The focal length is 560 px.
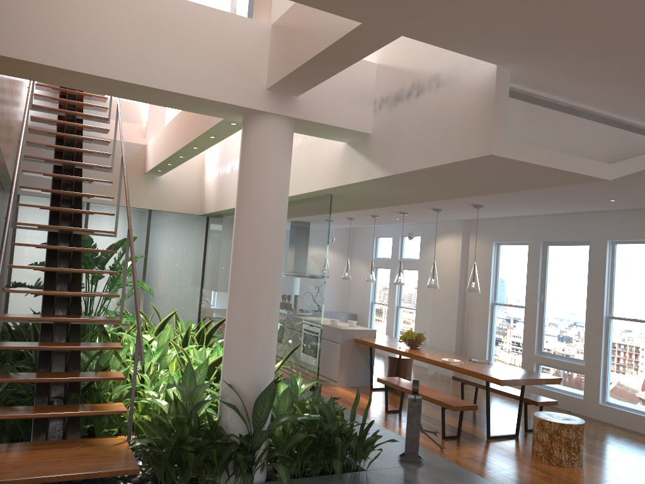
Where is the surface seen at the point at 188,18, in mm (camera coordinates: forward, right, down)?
(3153, -756, -1261)

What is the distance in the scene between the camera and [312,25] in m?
2.83

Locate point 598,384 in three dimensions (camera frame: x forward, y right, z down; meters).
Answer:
(7.27, 3.59, 1.86)

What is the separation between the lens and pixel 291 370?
4.81 m

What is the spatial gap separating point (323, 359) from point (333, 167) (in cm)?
495

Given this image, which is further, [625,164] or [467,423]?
[467,423]

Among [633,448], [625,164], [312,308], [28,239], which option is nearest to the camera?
[625,164]

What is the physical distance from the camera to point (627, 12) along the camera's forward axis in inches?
83.3

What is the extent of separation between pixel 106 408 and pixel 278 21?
102 inches

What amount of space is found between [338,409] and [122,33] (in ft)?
9.56

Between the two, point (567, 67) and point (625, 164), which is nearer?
point (567, 67)

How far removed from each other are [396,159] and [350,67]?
72 cm

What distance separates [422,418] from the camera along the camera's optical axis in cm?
662

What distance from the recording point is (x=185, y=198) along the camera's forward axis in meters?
7.42

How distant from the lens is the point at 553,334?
805 centimetres

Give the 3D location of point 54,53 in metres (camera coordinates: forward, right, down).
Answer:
(2.84, -1.36, -0.96)

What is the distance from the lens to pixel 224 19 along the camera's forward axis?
10.7 ft

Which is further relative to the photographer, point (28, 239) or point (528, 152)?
point (28, 239)

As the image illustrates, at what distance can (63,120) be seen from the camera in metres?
6.16

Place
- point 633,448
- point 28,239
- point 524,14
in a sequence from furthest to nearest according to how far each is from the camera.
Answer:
1. point 28,239
2. point 633,448
3. point 524,14

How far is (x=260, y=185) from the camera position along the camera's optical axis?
133 inches

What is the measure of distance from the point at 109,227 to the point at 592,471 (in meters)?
5.99

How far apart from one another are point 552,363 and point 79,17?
24.1ft
